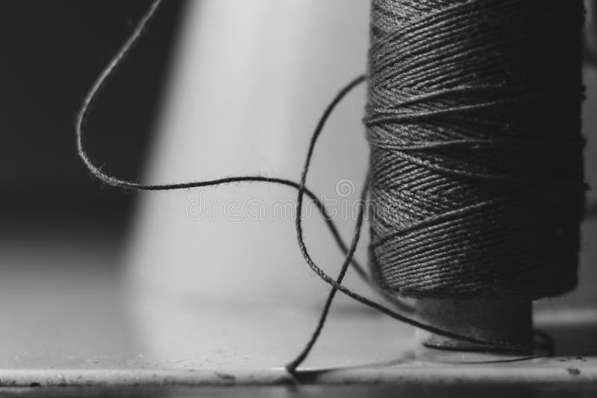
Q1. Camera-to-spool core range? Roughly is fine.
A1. That's 126 millimeters.

